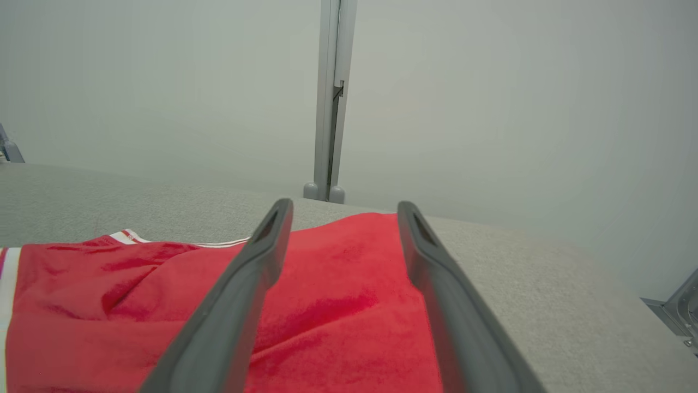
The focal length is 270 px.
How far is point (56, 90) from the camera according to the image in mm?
660

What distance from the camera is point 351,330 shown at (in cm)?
19.7

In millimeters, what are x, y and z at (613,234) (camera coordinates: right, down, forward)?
(694, 108, 665)

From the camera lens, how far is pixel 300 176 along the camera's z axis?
0.703 m

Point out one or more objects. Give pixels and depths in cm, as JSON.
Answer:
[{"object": "grey post", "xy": [330, 98], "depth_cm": 61.2}]

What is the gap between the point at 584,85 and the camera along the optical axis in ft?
1.715

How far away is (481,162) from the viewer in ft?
2.064

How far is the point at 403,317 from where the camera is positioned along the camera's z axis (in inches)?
8.46

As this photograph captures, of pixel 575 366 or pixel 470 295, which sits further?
pixel 575 366

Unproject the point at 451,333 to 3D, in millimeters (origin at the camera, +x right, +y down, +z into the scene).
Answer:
(25, 33, 63)

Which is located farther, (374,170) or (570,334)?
(374,170)

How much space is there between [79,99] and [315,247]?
84.1cm

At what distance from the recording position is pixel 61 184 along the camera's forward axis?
37.9 cm

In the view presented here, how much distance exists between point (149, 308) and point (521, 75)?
68.6 cm

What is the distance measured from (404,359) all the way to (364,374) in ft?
0.103

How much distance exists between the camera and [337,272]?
0.241 m

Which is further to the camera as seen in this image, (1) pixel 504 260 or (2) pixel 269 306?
(1) pixel 504 260

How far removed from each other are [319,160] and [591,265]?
1.808ft
